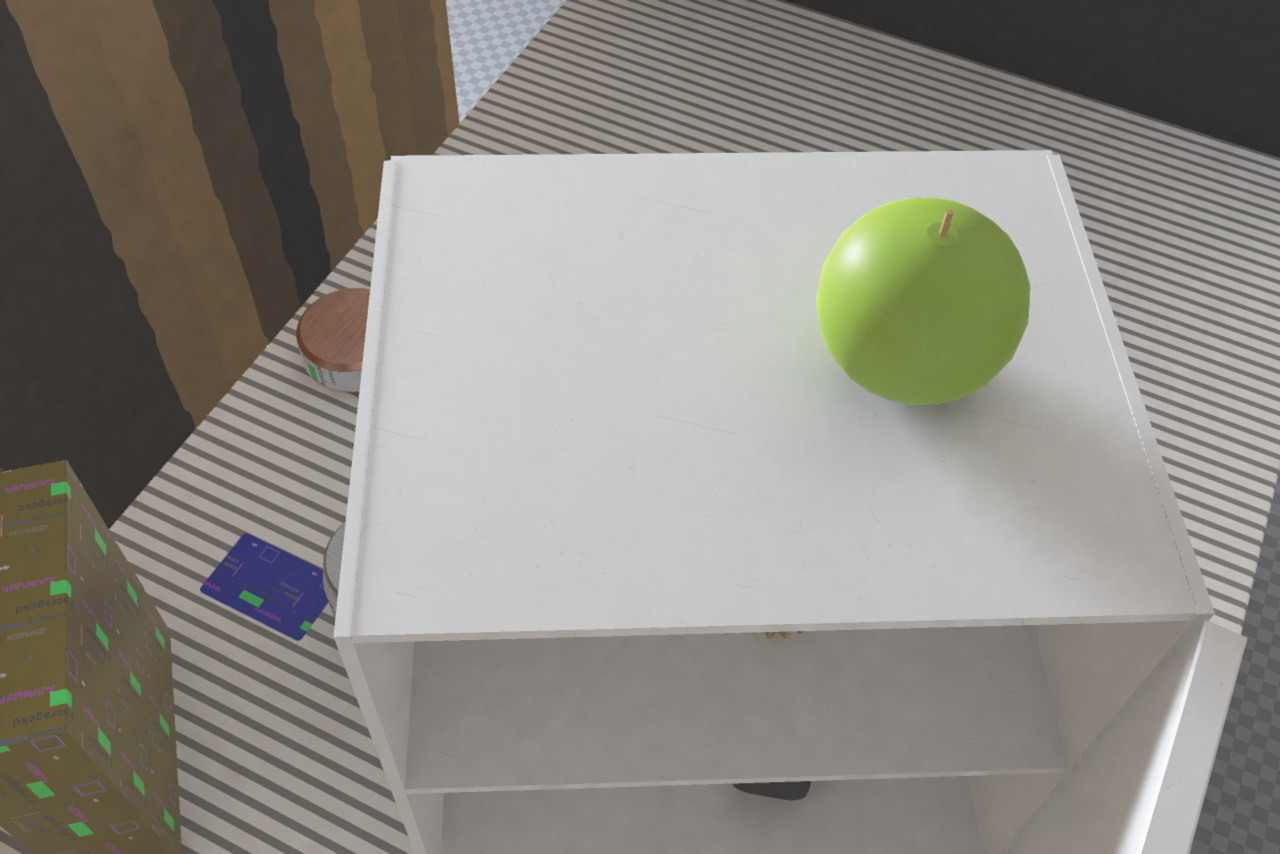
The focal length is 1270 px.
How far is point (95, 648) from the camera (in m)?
0.690
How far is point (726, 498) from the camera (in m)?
0.444
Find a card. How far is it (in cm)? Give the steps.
Position in the image: (269, 586)
Opposite edges: (252, 618), (285, 552)
Size in the image = sqrt((285 - 252)**2 + (618 - 552)**2) = 74 px
True size ~ 5.3 cm
Depth = focal length * true size / size in the image = 1270 * 5.3 / 74 = 91.0 cm
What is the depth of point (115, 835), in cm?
72.6
